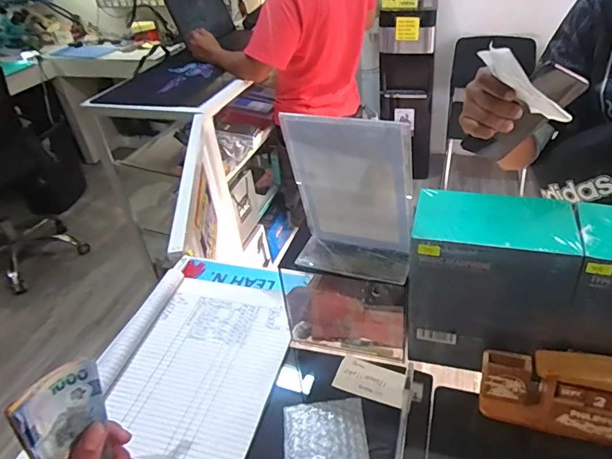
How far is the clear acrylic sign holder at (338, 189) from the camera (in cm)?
47.8
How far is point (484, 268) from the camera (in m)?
0.469
